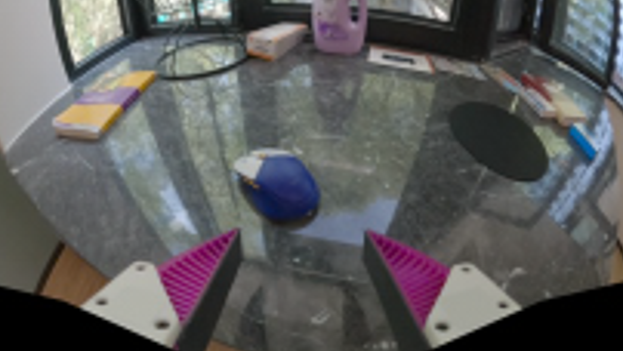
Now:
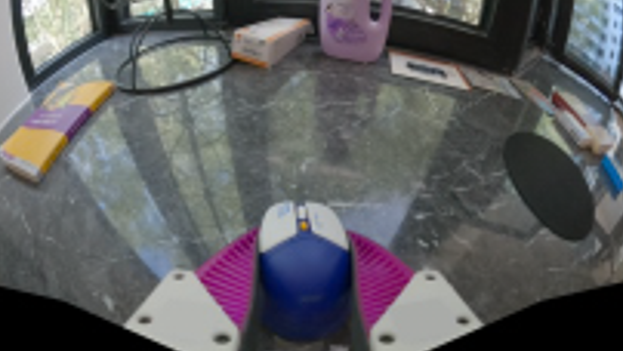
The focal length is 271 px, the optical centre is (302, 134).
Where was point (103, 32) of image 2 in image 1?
[133, 35]
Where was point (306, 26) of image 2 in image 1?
[304, 28]
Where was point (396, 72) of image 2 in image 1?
[371, 61]
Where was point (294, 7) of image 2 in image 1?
[294, 14]
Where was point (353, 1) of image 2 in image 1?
[335, 9]
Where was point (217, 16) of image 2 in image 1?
[234, 23]
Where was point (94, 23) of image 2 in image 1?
[124, 26]
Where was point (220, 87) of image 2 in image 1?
[239, 74]
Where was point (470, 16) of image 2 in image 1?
[441, 14]
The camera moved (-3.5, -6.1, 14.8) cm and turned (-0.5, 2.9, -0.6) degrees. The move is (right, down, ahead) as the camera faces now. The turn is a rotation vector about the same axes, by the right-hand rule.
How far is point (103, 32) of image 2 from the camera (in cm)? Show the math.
Same point in image 1: (133, 35)
Lens distortion: too large to triangulate
Depth ~ 64.0 cm
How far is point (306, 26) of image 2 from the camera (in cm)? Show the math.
Same point in image 1: (304, 28)
Lens distortion: too large to triangulate
Depth ~ 52.7 cm
